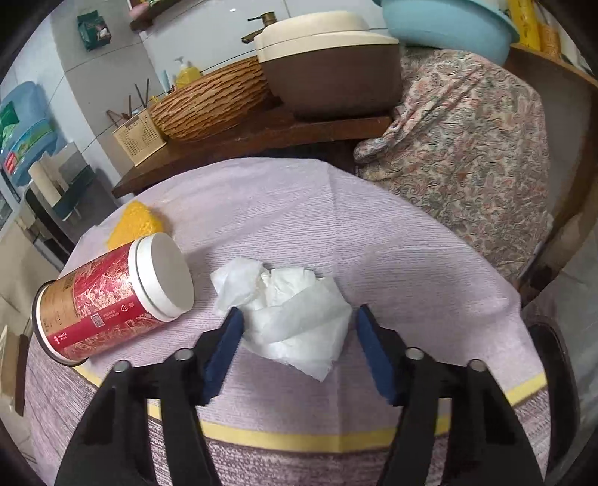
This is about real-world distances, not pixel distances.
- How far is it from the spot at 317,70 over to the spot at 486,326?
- 34.7 cm
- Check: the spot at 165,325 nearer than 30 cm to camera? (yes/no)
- yes
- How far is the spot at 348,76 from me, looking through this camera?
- 25.3 cm
